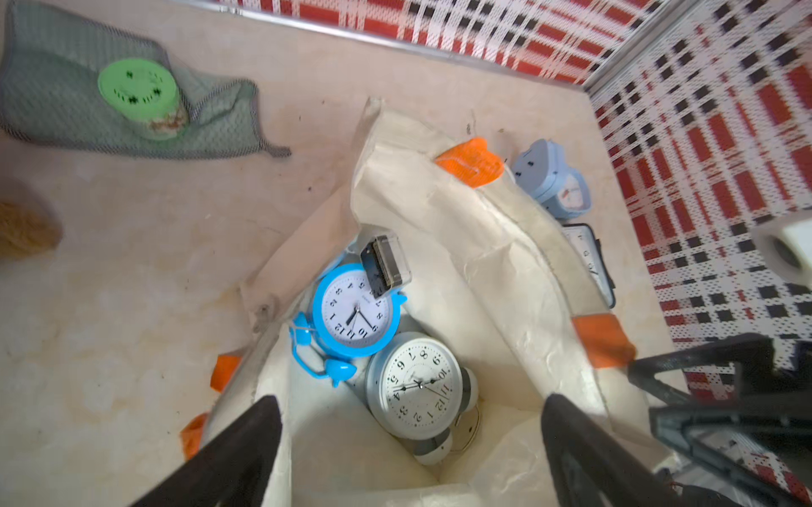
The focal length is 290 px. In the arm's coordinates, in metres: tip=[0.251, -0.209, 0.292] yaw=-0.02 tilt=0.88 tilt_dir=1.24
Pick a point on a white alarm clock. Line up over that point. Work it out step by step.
White alarm clock: at (416, 385)
Where the gripper would land: (332, 378)
Offset right in the image ≈ 0.095 m
Offset up in the image ≈ -0.009 m
Image right, in the arm's axes = (cos(yaw), sin(yaw)) = (cos(-0.02), sin(-0.02)) = (1.000, -0.020)
Image up, in the arm's axes = (-sin(yaw), cos(yaw)) = (0.020, 1.000)
Move = offset right * image right + offset up * image up = 0.095 * (1.000, -0.020) + (-0.009) * (0.020, 1.000) = (0.095, -0.011) m
Target = tip + move = (0.251, -0.209) + (0.095, -0.011) = (0.346, -0.220) m
Length of the move = sqrt(0.095^2 + (-0.011)^2) = 0.096 m
Already lined up (within 0.02 m)? 0.096 >= 0.02, so no
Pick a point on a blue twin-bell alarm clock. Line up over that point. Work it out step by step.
Blue twin-bell alarm clock: at (355, 311)
Where the gripper would land: (332, 378)
Offset right in the image ≈ 0.021 m
Offset up in the image ≈ 0.070 m
Image right, in the arm's axes = (cos(yaw), sin(yaw)) = (cos(-0.02), sin(-0.02)) = (1.000, -0.020)
Image up, in the arm's axes = (-sin(yaw), cos(yaw)) = (0.020, 1.000)
Move = offset right * image right + offset up * image up = 0.021 * (1.000, -0.020) + 0.070 * (0.020, 1.000) = (0.022, 0.070) m
Target = tip + move = (0.251, -0.209) + (0.022, 0.070) = (0.273, -0.139) m
Length of the move = sqrt(0.022^2 + 0.070^2) = 0.073 m
Already lined up (within 0.02 m)? 0.073 >= 0.02, so no
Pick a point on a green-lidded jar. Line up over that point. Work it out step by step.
Green-lidded jar: at (141, 87)
Where the gripper would land: (332, 378)
Offset right in the image ≈ -0.237 m
Offset up in the image ≈ 0.286 m
Image right, in the arm's axes = (cos(yaw), sin(yaw)) = (cos(-0.02), sin(-0.02)) = (1.000, -0.020)
Image up, in the arm's axes = (-sin(yaw), cos(yaw)) = (0.020, 1.000)
Move = offset right * image right + offset up * image up = -0.237 * (1.000, -0.020) + 0.286 * (0.020, 1.000) = (-0.231, 0.291) m
Target = tip + move = (0.251, -0.209) + (-0.231, 0.291) = (0.020, 0.082) m
Length of the move = sqrt((-0.231)^2 + 0.291^2) = 0.372 m
Already lined up (within 0.02 m)? 0.372 >= 0.02, so no
